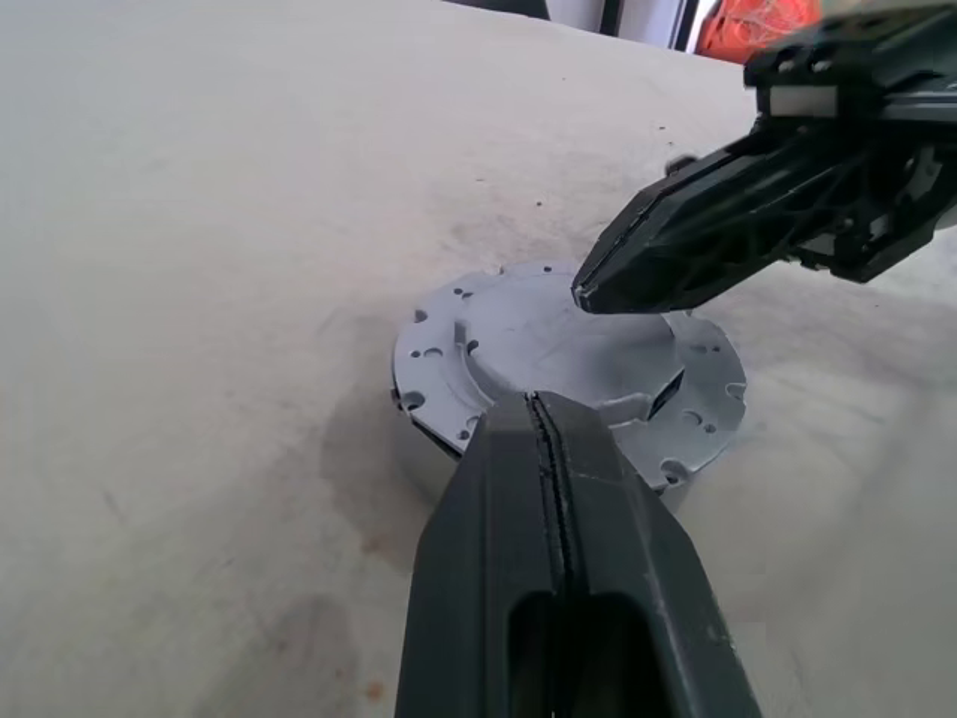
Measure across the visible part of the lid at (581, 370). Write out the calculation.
Actual size ≈ 9.0 cm
Endpoints: (398, 335), (744, 402)
Size in pixels = √((744 − 398)² + (402 − 335)²) = 352 px
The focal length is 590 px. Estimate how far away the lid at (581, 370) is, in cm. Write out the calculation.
Distance = focal length × actual size ÷ size in pixels = 590 × 9.0 ÷ 352 = 15.1 cm
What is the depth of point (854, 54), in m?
0.14
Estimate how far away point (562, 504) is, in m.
0.07
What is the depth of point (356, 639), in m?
0.14
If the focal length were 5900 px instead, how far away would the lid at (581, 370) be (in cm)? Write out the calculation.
Distance = focal length × actual size ÷ size in pixels = 5900 × 9.0 ÷ 352 = 150.9 cm
